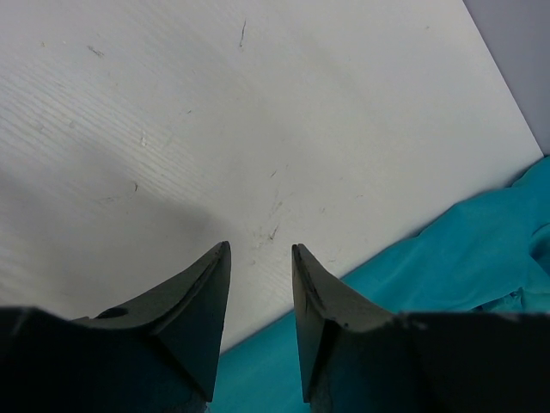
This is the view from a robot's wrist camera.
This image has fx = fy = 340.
What's the straight-line gap from fingertip to the teal-blue cloth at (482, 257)?
a: 46.6 cm b: 18.6 cm c: 29.5 cm
Answer: c
